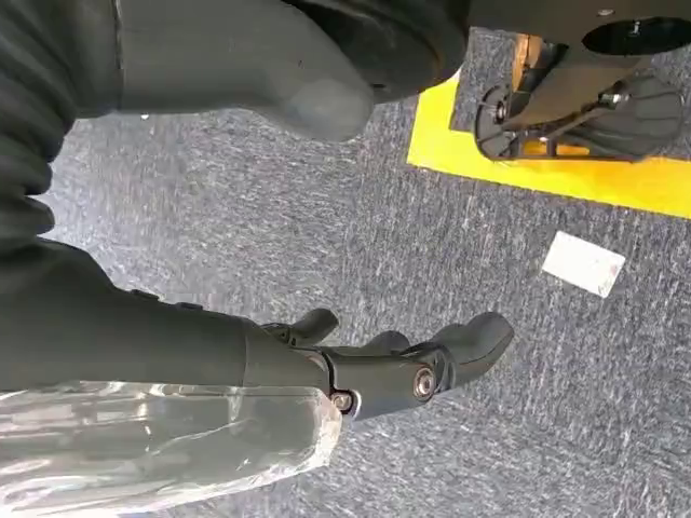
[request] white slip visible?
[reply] Yes
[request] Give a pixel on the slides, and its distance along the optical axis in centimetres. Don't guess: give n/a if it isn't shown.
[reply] n/a
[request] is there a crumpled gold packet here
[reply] No
